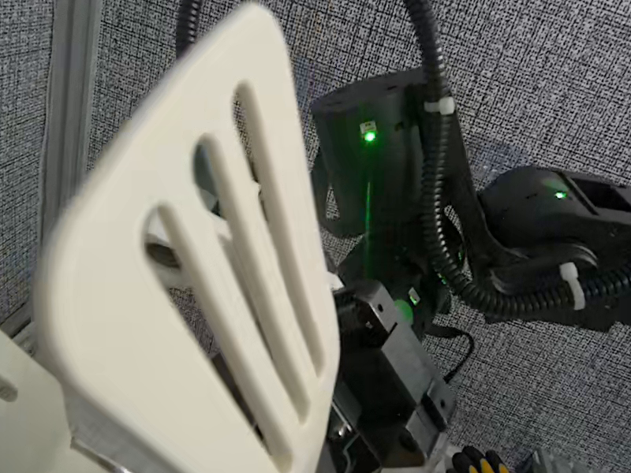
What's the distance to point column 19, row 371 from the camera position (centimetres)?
16.3 cm.
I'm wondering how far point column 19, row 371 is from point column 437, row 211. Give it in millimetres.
189 mm.
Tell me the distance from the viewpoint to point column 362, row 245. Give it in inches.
11.0 in.
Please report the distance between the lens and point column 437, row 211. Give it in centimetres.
26.3 cm.
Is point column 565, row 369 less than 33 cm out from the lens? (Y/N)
N.
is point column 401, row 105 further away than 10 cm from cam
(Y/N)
Y.
